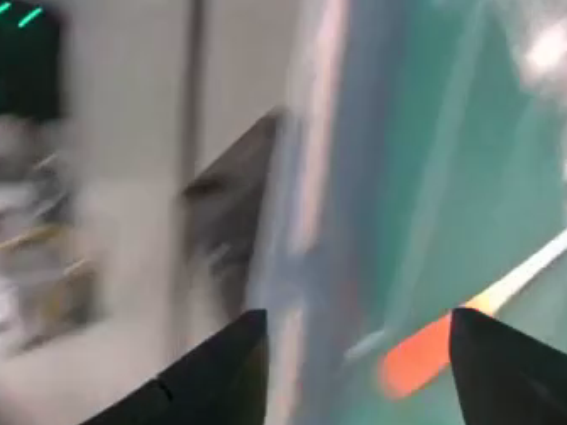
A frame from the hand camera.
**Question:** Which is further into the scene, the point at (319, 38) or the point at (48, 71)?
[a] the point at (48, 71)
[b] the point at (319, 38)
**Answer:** [a] the point at (48, 71)

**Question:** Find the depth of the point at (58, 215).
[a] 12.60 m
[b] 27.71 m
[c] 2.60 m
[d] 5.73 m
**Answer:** [c] 2.60 m

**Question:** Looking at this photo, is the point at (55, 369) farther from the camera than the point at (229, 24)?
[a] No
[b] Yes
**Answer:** [b] Yes

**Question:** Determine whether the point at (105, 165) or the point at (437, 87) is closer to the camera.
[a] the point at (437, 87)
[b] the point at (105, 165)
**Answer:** [a] the point at (437, 87)

